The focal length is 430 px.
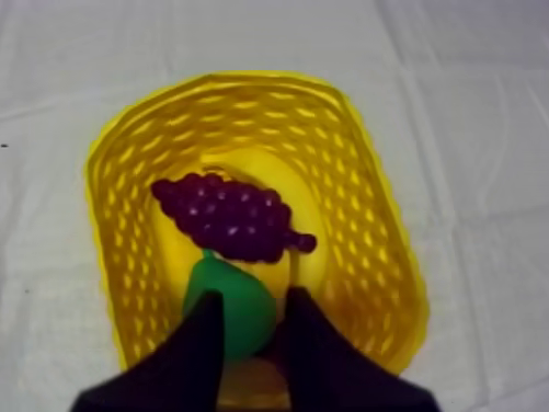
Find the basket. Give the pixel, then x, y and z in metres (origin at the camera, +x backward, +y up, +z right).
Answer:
(379, 263), at (-0.283, -0.039, 0.072)

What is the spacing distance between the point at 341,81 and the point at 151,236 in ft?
0.752

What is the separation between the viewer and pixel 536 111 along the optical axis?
1.344ft

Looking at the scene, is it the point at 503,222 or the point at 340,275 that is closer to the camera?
the point at 340,275

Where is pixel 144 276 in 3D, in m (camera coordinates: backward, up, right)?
(-0.276, -0.048, -0.088)

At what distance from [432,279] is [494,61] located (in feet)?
0.895

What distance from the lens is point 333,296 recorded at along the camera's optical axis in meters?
0.316

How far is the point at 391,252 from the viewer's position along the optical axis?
26.9cm

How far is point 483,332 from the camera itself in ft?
1.082

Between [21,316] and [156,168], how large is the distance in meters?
0.176

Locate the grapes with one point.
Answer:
[224,216]

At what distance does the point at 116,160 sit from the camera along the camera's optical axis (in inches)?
10.63

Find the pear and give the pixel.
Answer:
(229, 287)

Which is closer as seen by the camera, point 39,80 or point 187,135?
point 187,135

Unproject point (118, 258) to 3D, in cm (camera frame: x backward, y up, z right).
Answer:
(-24.6, -3.2, -9.5)

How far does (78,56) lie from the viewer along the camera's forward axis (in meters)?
0.392

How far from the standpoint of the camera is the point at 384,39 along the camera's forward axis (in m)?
0.420

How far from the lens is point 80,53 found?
393 millimetres

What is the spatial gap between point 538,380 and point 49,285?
44.6 cm
